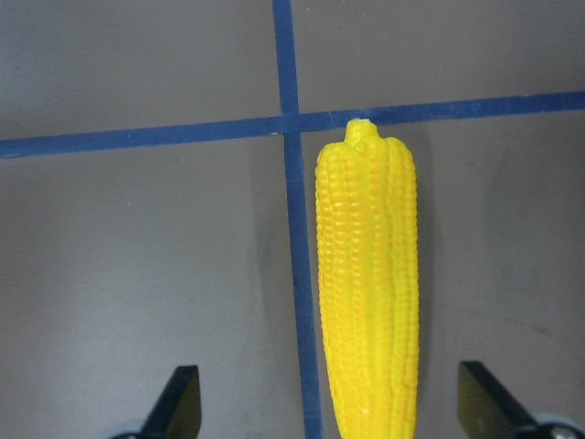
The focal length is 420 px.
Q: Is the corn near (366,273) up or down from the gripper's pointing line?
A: up
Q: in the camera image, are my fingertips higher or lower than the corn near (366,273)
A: lower
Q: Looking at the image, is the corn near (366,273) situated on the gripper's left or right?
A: right
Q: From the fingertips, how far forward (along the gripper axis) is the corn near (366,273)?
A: around 3.3 cm
